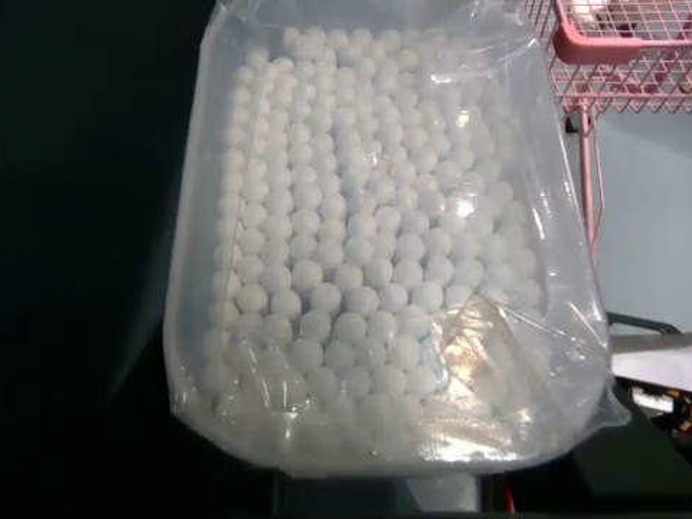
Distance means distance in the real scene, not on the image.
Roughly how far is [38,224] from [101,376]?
3.41 inches

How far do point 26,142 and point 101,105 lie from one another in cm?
4.3

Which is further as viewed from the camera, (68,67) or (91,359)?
(68,67)

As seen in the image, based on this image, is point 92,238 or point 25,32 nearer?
point 92,238

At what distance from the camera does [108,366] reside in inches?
7.31

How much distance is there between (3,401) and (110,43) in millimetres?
199

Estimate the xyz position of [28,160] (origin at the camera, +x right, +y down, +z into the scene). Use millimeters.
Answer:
(-164, -51, 233)

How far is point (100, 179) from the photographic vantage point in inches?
8.86

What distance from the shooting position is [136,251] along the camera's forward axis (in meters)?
0.21

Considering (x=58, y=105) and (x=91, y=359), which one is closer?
(x=91, y=359)

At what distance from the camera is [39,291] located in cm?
20.1

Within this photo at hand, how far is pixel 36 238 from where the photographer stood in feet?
0.70

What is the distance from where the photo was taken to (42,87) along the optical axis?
252mm

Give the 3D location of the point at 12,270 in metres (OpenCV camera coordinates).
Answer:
(-0.153, 0.005, 0.206)

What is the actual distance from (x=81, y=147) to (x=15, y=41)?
101mm

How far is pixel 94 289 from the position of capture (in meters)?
0.20

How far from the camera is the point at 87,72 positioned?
0.25 metres

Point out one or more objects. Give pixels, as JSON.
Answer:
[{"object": "pink cart", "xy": [663, 59]}]
